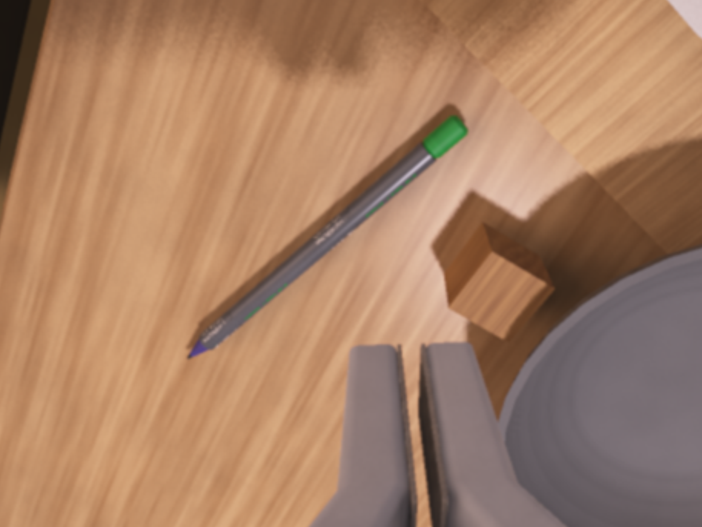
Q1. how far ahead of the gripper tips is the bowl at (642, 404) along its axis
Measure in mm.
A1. 60 mm

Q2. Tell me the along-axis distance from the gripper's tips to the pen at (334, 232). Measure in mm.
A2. 80 mm

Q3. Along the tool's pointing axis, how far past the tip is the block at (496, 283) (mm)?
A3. 60 mm

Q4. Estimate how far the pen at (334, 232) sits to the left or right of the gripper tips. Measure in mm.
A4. left 16 mm

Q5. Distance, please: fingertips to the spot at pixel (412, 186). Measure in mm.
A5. 89 mm

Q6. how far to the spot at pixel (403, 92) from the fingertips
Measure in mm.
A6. 96 mm

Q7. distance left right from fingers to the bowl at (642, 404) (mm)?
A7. right 92 mm

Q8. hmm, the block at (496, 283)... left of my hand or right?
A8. right

